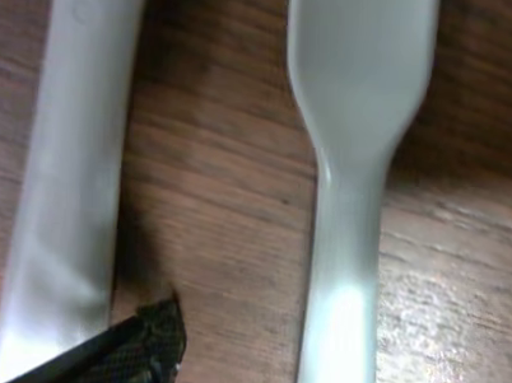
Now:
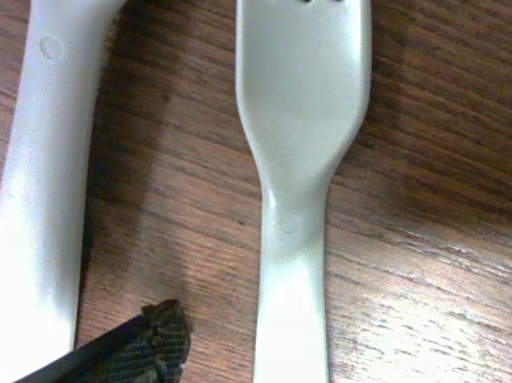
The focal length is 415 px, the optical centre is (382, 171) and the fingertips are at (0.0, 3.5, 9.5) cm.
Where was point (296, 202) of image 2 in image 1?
[354, 183]
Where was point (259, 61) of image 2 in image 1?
[316, 28]
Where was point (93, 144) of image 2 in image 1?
[128, 122]
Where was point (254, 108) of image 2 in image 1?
[309, 81]
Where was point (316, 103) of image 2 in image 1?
[378, 76]
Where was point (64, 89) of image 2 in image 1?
[97, 59]
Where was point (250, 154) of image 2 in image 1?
[300, 130]
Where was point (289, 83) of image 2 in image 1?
[350, 53]
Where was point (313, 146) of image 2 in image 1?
[375, 124]
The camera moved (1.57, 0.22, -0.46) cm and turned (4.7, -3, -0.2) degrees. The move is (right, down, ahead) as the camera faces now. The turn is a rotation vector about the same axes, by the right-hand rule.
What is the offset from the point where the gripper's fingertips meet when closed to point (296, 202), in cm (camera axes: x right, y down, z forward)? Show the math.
In image 1: (354, 183)
Lens distortion: small
With the camera's turn undone = (354, 183) rotated by (-4.7, 3, 0.2) degrees = (376, 217)
Shift in x = 376 − 296 = 80 px
Pixels from centre = 376 − 382 = -6 px
Depth = (focal length × move right − pixels from centre × move ahead) ÷ shift = (415 × 1.57 − (-6) × (-0.46)) ÷ 80 = (651.55 − 2.76) ÷ 80 = 648.79 ÷ 80 = 8.1 cm
Right of the camera = (x − centre x) × depth ÷ focal length = (296 − 382) × 8.1 ÷ 415 = -1.7 cm
Down from the camera = (y − centre y) × depth ÷ focal length = (202 − 171) × 8.1 ÷ 415 = 0.6 cm
Offset = (right, down, depth) − fingertips = (-1.7, 0.6, 8.1) − (0.0, 3.5, 9.5) = (-1.7, -2.9, -1.4) cm
Between the fingers? no
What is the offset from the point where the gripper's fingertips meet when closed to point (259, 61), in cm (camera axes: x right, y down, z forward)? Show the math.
In image 1: (316, 28)
Lens distortion: small
With the camera's turn undone = (316, 28) rotated by (-4.7, 3, 0.2) degrees = (340, 66)
Shift in x = 340 − 259 = 81 px
Pixels from centre = 340 − 382 = -42 px
Depth = (focal length × move right − pixels from centre × move ahead) ÷ shift = (415 × 1.57 − (-42) × (-0.46)) ÷ 81 = (651.55 − 19.32) ÷ 81 = 632.23 ÷ 81 = 7.8 cm
Right of the camera = (x − centre x) × depth ÷ focal length = (259 − 382) × 7.8 ÷ 415 = -2.3 cm
Down from the camera = (y − centre y) × depth ÷ focal length = (61 − 171) × 7.8 ÷ 415 = -2.1 cm
Offset = (right, down, depth) − fingertips = (-2.3, -2.1, 7.8) − (0.0, 3.5, 9.5) = (-2.3, -5.6, -1.7) cm
Between the fingers? no
